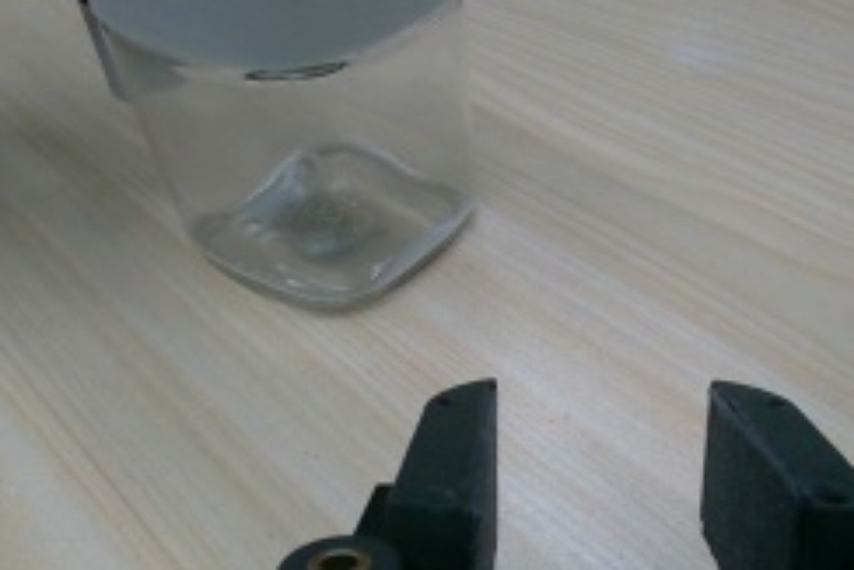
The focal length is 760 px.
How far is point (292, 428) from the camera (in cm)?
17.8
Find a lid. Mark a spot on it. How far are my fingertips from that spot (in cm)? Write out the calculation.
Where the fingertips would meet: at (598, 438), depth ≈ 11.2 cm
Lid: at (274, 22), depth ≈ 14.5 cm
Ahead = object depth − fingertip depth = 14.5 − 11.2 = 3.3 cm
Right of the fingertips ≈ -5.9 cm
Down from the fingertips ≈ -7.8 cm
Total distance = √(ahead² + right² + down²) = √(3.3² + (-5.9)² + (-7.8)²) = 10.3 cm
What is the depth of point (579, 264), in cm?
21.7
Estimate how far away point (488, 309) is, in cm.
20.4
